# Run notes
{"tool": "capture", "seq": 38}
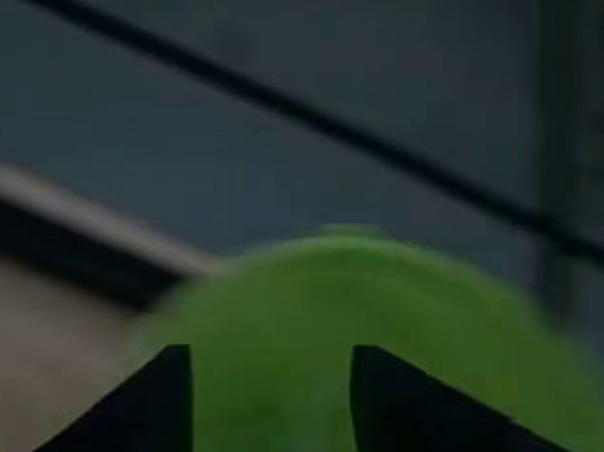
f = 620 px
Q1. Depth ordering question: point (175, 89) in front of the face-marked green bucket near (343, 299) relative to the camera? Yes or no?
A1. no

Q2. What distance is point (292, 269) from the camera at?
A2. around 16.8 centimetres

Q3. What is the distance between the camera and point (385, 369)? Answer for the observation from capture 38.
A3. around 9.4 centimetres

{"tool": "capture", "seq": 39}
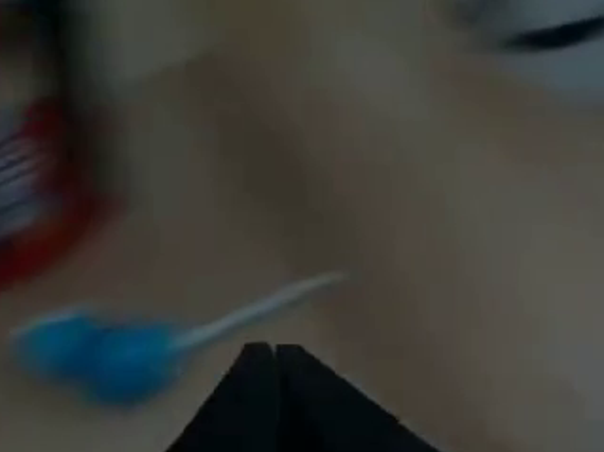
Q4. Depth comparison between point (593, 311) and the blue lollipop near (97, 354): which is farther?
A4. point (593, 311)

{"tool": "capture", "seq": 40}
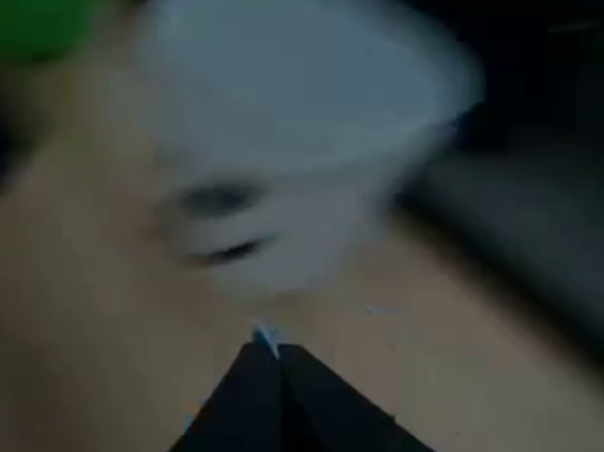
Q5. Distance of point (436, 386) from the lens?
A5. around 31.3 centimetres

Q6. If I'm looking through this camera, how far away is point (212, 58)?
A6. around 33.6 centimetres

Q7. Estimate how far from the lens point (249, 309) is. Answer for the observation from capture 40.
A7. around 31.5 centimetres

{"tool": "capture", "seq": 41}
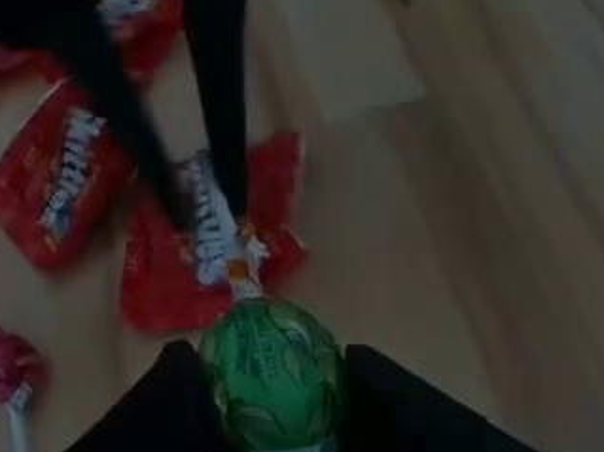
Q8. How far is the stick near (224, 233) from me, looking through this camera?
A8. around 21.5 centimetres

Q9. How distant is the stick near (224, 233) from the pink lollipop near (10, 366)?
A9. around 8.8 centimetres

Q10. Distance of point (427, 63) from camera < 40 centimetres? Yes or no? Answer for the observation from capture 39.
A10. yes

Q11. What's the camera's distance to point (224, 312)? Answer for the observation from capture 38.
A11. around 15.5 centimetres

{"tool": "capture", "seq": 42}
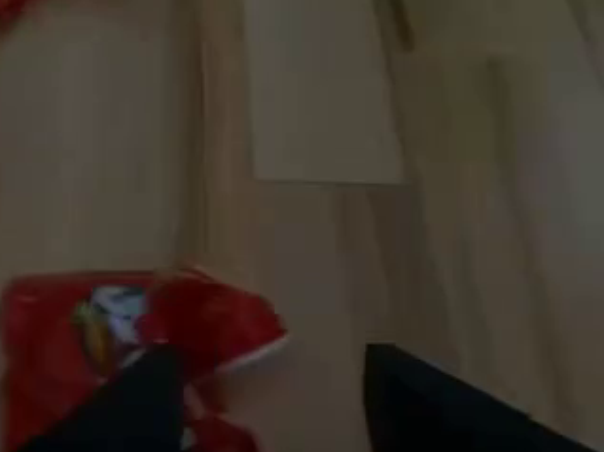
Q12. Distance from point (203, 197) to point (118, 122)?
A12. around 3.3 centimetres

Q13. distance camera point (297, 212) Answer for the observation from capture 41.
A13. around 23.2 centimetres

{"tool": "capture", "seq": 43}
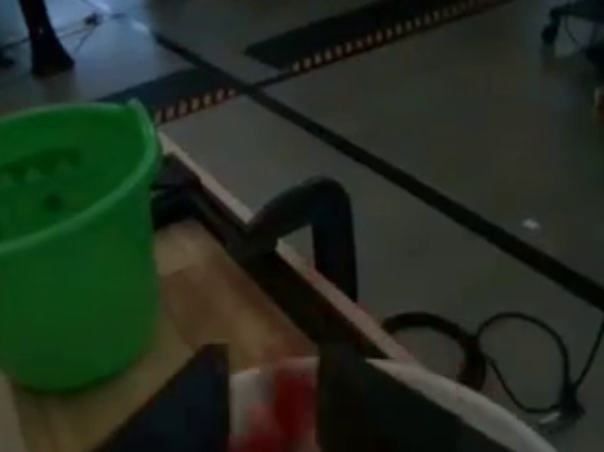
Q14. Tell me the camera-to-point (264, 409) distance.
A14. around 21.3 centimetres

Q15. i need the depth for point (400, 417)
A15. around 7.7 centimetres

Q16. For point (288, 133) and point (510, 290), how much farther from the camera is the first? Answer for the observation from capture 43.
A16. around 80.9 centimetres

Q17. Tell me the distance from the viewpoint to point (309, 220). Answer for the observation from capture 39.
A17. around 20.9 centimetres

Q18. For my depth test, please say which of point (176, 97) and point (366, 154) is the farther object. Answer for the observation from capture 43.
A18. point (176, 97)

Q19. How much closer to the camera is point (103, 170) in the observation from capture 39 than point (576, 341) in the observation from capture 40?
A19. 14.3 centimetres

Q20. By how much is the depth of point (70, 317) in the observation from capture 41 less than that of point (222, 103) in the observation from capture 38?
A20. 129.3 centimetres

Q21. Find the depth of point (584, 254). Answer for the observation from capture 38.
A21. around 176.2 centimetres

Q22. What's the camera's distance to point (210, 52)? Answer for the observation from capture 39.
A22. around 25.7 centimetres

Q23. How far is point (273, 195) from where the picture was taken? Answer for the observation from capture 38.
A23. around 143.3 centimetres

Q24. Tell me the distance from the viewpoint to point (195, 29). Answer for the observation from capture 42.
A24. around 18.7 centimetres

